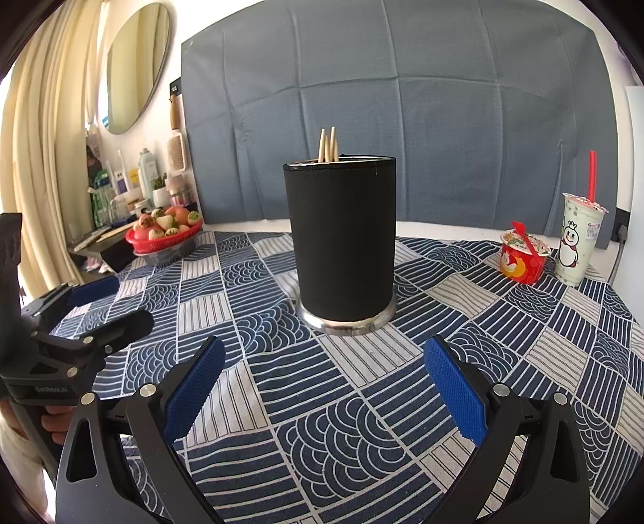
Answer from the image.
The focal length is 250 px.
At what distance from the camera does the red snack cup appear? roughly 25.3 cm
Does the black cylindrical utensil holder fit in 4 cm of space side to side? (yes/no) no
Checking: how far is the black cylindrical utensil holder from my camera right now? roughly 20.2 cm
